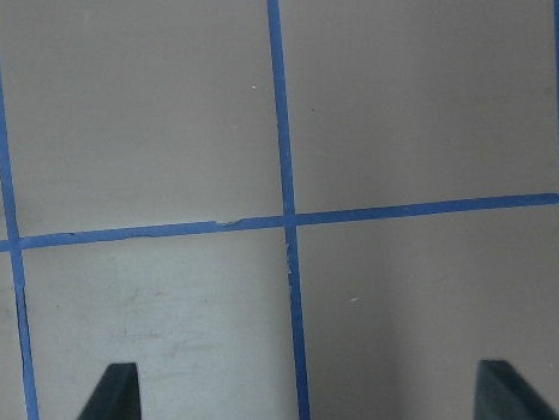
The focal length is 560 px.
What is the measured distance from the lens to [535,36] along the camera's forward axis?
484 mm

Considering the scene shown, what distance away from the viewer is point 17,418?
480mm

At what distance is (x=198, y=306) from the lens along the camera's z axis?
0.482m

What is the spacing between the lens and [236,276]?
1.583ft

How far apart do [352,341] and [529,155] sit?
0.220 meters

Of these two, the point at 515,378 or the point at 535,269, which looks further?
the point at 535,269

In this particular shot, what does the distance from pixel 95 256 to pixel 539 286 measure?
385 millimetres

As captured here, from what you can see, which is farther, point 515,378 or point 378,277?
point 378,277

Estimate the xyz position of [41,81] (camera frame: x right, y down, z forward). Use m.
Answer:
(-0.201, -0.109, 0.475)

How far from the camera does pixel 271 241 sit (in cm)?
48.2

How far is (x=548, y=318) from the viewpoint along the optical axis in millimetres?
489

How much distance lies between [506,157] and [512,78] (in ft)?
0.218

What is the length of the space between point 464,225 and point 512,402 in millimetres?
382

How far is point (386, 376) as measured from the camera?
48.7 cm

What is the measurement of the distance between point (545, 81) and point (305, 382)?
12.95 inches

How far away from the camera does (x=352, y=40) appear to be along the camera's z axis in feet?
1.576

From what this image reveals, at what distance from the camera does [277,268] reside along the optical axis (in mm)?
483

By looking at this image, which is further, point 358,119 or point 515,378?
point 358,119

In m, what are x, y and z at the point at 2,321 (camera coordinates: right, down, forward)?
(-0.240, 0.096, 0.478)

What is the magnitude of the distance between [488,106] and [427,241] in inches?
4.94

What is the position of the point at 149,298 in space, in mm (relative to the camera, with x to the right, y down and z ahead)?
(-113, 76, 481)
